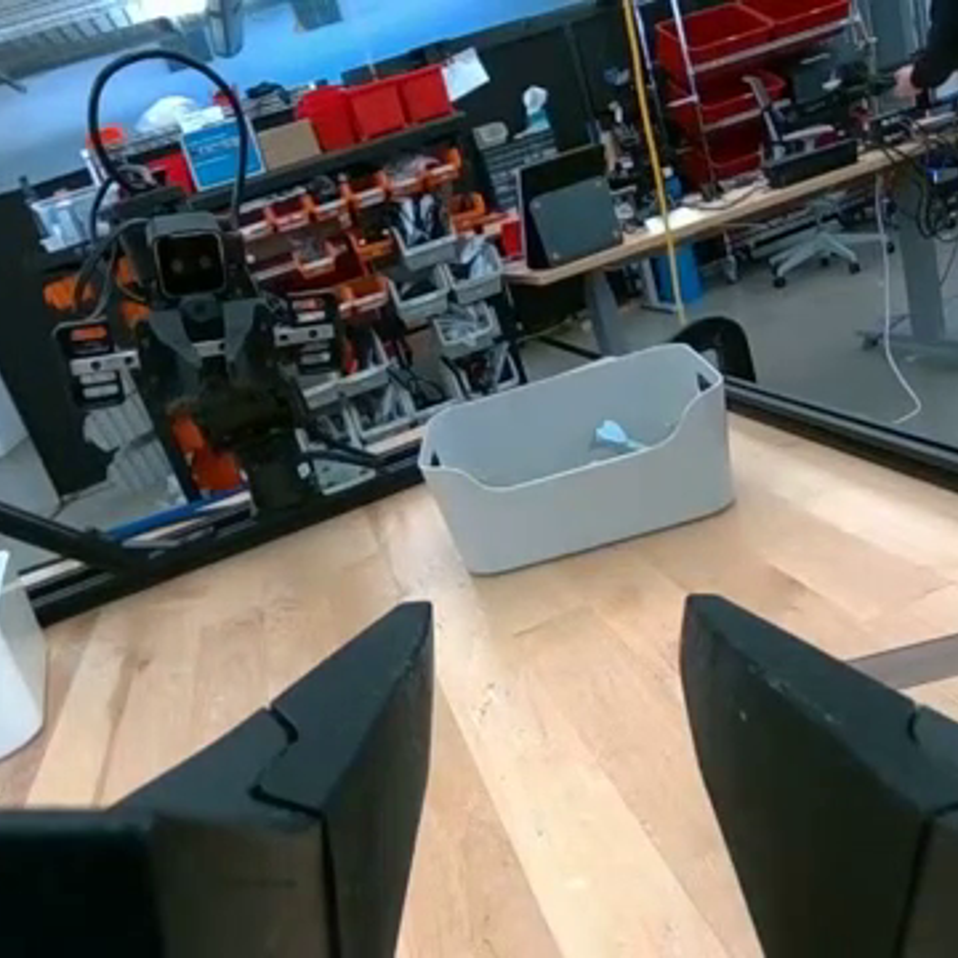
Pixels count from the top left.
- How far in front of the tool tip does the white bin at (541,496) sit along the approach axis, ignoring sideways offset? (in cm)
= 39.2
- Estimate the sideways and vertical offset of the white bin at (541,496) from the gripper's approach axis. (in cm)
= right by 3.0 / down by 13.5
